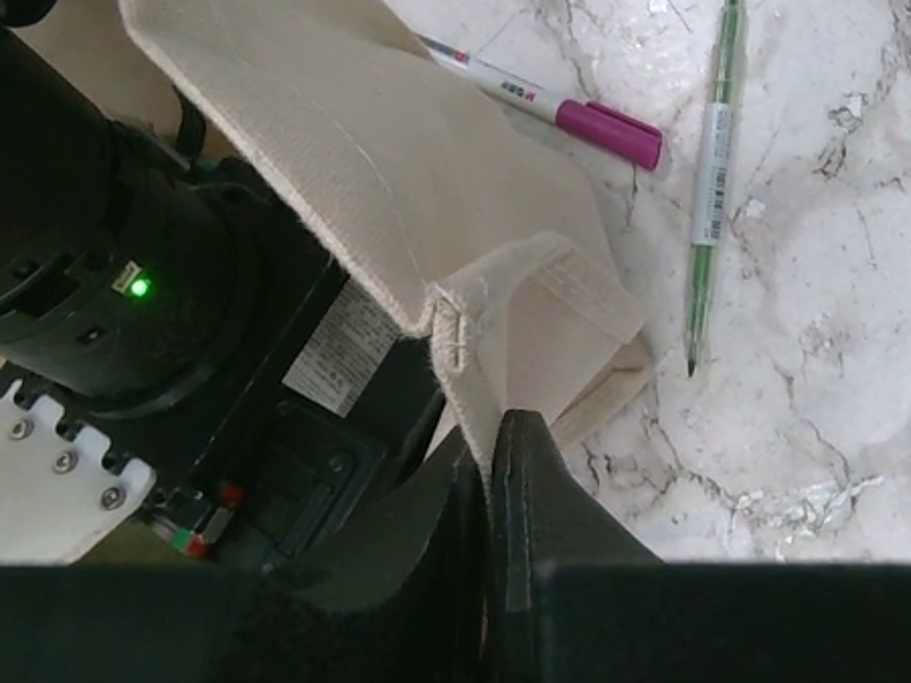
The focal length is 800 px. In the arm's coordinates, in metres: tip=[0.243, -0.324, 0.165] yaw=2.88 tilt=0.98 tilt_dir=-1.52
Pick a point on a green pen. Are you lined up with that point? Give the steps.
Green pen: at (713, 179)
Going straight down, the gripper lands at: (691, 394)
Error right in the image ≈ 0.011 m
Error up in the image ≈ 0.074 m
Image right, in the arm's axes = (cos(yaw), sin(yaw)) = (cos(2.88), sin(2.88)) = (-0.966, 0.259)
Image up, in the arm's axes = (-sin(yaw), cos(yaw)) = (-0.259, -0.966)
Move = error right × image right + error up × image up = 0.011 × (-0.966, 0.259) + 0.074 × (-0.259, -0.966) = (-0.030, -0.069) m
New position = tip + move = (0.243, -0.324) + (-0.030, -0.069) = (0.213, -0.393) m
Length of the move = √((-0.030)² + (-0.069)²) = 0.075 m
Lined up (within 0.02 m)? 0.075 ≥ 0.02, so no
